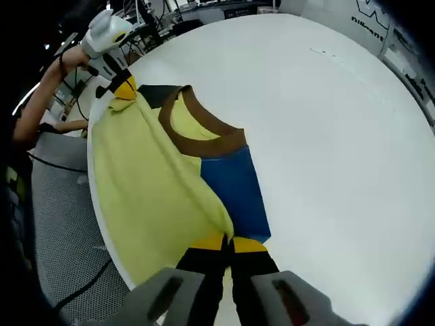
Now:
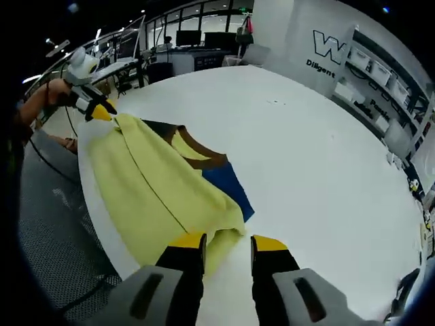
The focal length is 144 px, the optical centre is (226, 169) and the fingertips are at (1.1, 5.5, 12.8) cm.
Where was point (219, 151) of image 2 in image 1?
[234, 124]
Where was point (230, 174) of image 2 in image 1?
[245, 164]
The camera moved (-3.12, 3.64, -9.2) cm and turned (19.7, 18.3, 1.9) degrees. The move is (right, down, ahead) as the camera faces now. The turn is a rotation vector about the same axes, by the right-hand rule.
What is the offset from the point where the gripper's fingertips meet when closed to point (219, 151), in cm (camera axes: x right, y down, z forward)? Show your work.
In image 1: (234, 124)
Lens distortion: small
With the camera's turn undone = (234, 124) rotated by (-19.7, -18.3, -1.9) degrees = (187, 175)
Disparity in x = 187 − 219 = -32 px
Pixels from centre = 187 − 226 = -39 px
Depth = (focal length × move right − pixels from centre × move ahead) / disparity = (144 × (-3.12) − (-39) × (-9.2)) / (-32) = (-449.28 − 358.8) / (-32) = -808.08 / (-32) = 25.3 cm
Right of the camera ≈ -1.3 cm
Down from the camera ≈ -3.3 cm
Offset = (right, down, depth) − fingertips = (-1.3, -3.3, 25.3) − (1.1, 5.5, 12.8) = (-2.4, -8.8, 12.5) cm
Between the fingers? no
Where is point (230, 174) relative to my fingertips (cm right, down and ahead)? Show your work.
In image 1: (245, 164)
Lens distortion: small
With the camera's turn undone = (245, 164) rotated by (-19.7, -18.3, -1.9) degrees = (199, 216)
Disparity in y = 216 − 174 = 42 px
Pixels from centre = 216 − 169 = 47 px
Depth = (focal length × move down − pixels from centre × move ahead) / disparity = (144 × 3.64 − 47 × (-9.2)) / 42 = (524.16 − (-432.4)) / 42 = 956.56 / 42 = 22.8 cm
Right of the camera = (x − centre x) × depth / focal length = (230 − 226) × 22.8 / 144 = 0.6 cm
Down from the camera = (y − centre y) × depth / focal length = (174 − 169) × 22.8 / 144 = 0.8 cm
Offset = (right, down, depth) − fingertips = (0.6, 0.8, 22.8) − (1.1, 5.5, 12.8) = (-0.5, -4.7, 10.0) cm
Between the fingers? no
